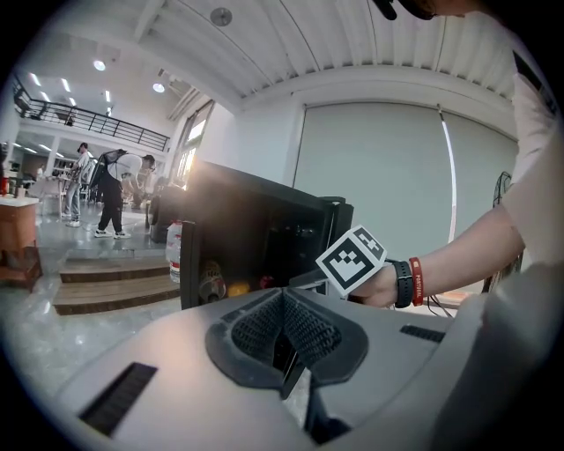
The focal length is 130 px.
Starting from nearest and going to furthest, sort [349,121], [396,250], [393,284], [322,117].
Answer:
[393,284]
[396,250]
[349,121]
[322,117]

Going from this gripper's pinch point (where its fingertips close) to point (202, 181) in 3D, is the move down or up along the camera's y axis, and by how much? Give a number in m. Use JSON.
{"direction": "up", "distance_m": 0.130}

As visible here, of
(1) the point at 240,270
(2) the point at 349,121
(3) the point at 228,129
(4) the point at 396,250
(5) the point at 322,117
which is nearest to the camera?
(1) the point at 240,270

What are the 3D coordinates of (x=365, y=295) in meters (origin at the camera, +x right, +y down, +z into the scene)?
(0.123, 0.106, 0.163)

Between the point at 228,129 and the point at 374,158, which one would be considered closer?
the point at 374,158

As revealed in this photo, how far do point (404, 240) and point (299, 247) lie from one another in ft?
4.191

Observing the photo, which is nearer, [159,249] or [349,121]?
[349,121]

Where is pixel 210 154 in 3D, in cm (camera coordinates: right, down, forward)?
(-142.8, -139.5, 232.7)

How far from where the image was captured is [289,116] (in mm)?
1462

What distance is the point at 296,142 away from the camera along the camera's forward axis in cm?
155.9

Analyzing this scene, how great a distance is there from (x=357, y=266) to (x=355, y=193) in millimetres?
1387

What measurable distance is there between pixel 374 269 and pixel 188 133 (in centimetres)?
676.9

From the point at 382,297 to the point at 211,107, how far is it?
5.724 m

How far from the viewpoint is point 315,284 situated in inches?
7.51

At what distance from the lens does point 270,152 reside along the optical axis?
5.137ft

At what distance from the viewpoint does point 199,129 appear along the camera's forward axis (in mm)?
3517

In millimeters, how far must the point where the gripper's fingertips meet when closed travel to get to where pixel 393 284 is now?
152

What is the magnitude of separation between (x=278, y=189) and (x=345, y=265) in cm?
21.3

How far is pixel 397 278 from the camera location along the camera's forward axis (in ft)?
0.455

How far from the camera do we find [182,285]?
215 mm

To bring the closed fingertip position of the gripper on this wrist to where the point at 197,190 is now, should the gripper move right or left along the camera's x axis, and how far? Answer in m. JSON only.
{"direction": "left", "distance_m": 0.156}

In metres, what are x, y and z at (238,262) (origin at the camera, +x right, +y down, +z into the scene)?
(-0.201, 0.180, 0.597)

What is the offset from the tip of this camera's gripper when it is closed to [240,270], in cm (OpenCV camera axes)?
(-20.5, 17.3, 49.5)

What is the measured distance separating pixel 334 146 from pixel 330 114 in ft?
1.796

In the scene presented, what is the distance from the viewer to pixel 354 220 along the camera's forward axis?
1288 millimetres

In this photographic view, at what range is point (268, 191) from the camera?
28.8 cm

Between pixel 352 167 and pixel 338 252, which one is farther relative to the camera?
pixel 352 167
